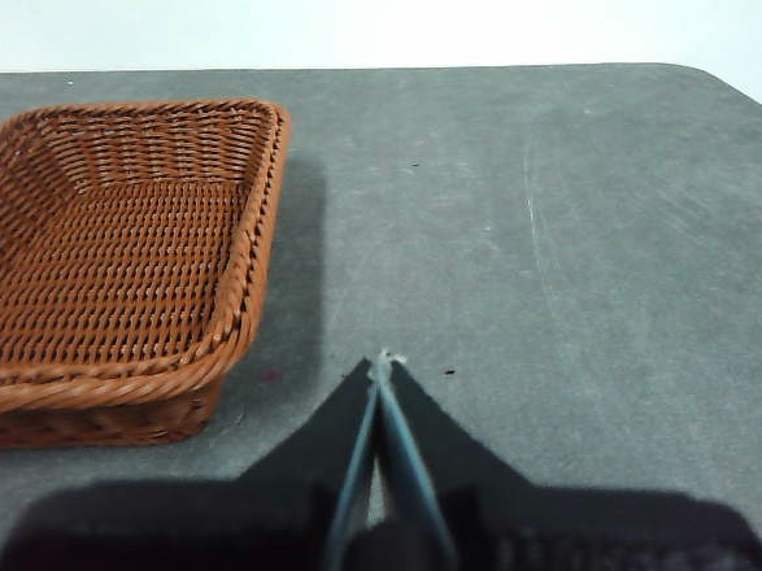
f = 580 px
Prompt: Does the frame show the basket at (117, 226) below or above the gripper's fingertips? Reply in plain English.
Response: The basket at (117, 226) appears above the gripper's fingertips in the frame.

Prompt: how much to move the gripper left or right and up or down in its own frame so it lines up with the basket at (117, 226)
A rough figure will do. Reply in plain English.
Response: Move 176 millimeters to the left and 48 millimeters down.

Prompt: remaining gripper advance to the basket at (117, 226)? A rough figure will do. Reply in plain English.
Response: The basket at (117, 226): 253 millimeters.

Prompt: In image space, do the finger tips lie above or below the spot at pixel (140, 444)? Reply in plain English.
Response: The finger tips appear above the spot at pixel (140, 444) in the shot.

